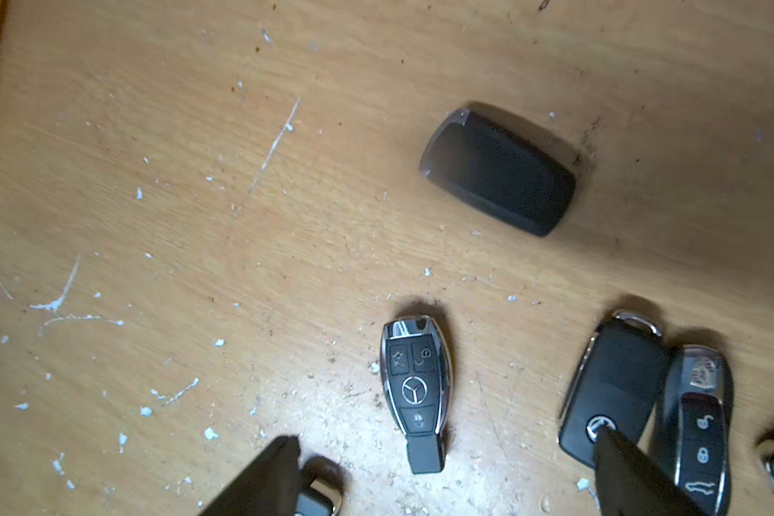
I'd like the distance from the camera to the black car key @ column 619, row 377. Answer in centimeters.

It's about 16 centimeters away.

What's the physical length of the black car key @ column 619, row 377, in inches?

I'd say 3 inches.

